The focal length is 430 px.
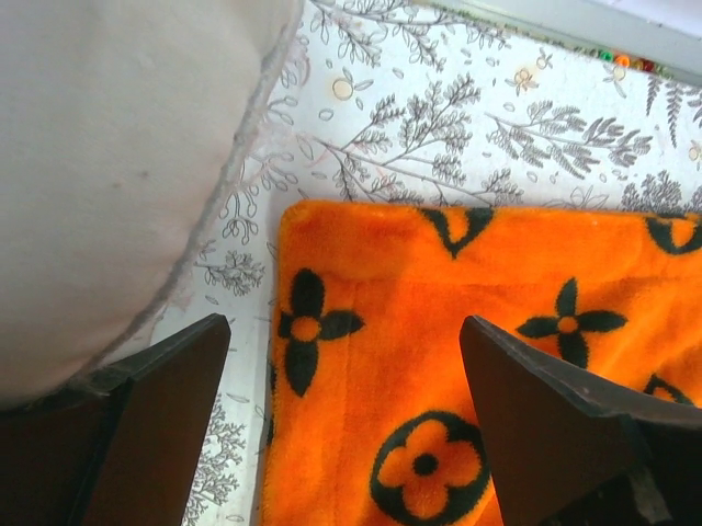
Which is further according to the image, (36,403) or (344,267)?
(344,267)

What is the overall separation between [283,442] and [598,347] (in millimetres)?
165

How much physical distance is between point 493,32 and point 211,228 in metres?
0.16

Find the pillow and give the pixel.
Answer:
[99,164]

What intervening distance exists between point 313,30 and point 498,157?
0.11m

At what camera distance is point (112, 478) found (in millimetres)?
77

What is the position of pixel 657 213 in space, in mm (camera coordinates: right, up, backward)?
(178, 30, -247)

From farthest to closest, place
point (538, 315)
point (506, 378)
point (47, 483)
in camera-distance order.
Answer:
point (538, 315) → point (506, 378) → point (47, 483)

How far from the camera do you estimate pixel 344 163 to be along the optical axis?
0.19 m

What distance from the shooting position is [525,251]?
0.21m

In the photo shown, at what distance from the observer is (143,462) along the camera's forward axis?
0.09m

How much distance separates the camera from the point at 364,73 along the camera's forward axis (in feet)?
0.62

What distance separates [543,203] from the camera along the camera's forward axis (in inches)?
8.77

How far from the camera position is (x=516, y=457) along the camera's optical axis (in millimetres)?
100

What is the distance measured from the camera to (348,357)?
0.612 ft

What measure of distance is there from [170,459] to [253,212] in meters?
0.10

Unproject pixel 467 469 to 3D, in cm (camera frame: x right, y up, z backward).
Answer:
(5.5, -9.8, -20.1)

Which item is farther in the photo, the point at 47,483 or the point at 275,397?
the point at 275,397
